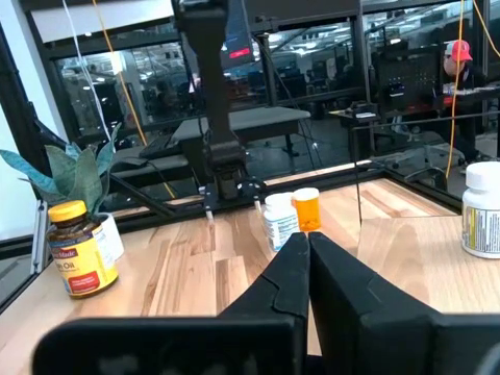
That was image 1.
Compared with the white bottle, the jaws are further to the left in the image.
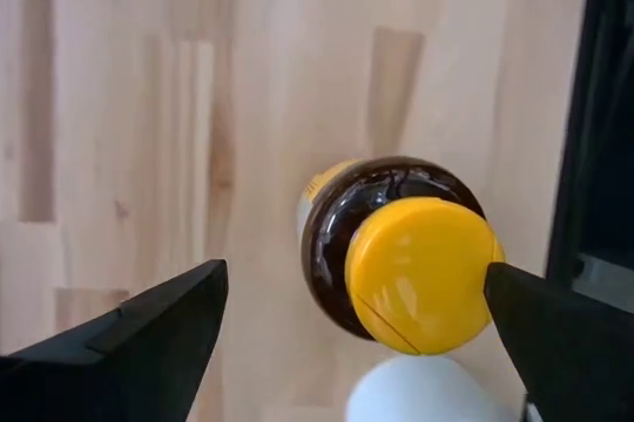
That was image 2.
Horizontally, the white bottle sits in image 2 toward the right.
